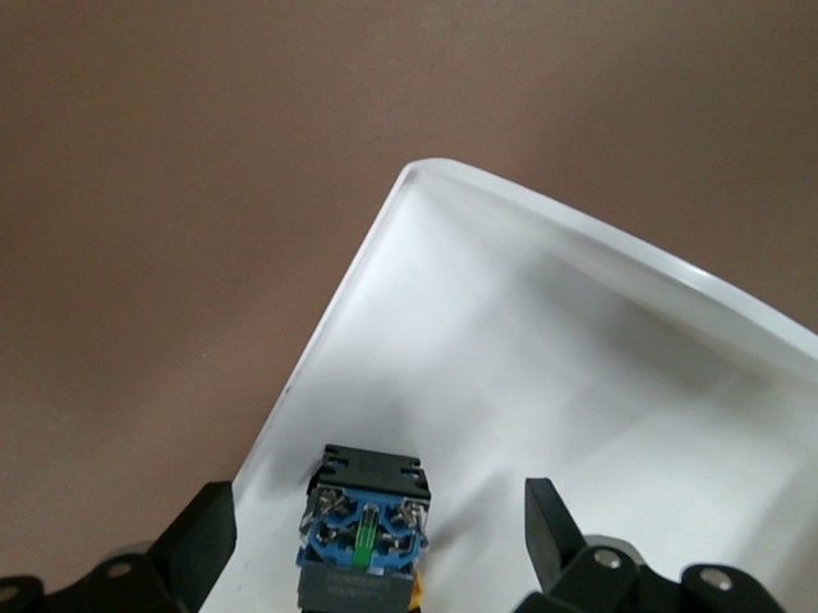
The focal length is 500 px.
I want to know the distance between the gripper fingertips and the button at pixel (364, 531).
The fingertips are 0.8 inches from the button at pixel (364, 531).

